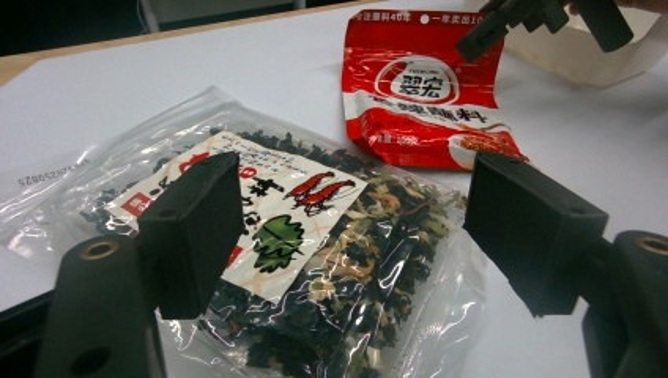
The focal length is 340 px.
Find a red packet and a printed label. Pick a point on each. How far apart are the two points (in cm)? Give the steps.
Red packet: at (418, 93), depth ≈ 34.3 cm
Printed label: at (298, 192), depth ≈ 20.5 cm
Gap across the image ≈ 14.4 cm
Depth gap = 34.3 - 20.5 = 13.8 cm
Distance = sqrt(gap across the image^2 + depth gap^2) = sqrt(14.4^2 + 13.8^2) = 19.9 cm
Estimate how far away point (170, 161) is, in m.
0.226
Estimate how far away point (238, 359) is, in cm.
14.4
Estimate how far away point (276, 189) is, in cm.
20.6
